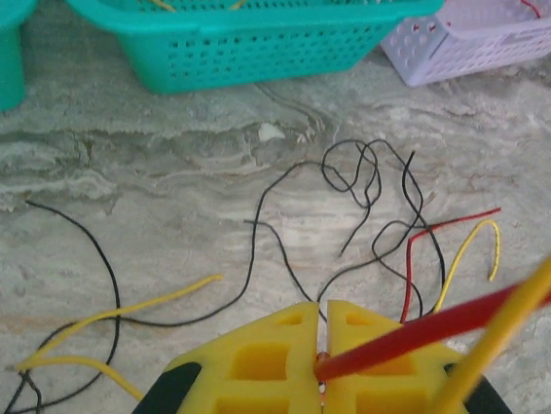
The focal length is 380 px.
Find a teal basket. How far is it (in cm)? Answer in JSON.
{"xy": [312, 19], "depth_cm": 23.9}
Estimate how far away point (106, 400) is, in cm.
20.7
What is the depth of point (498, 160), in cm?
38.0
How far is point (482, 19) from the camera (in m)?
0.48
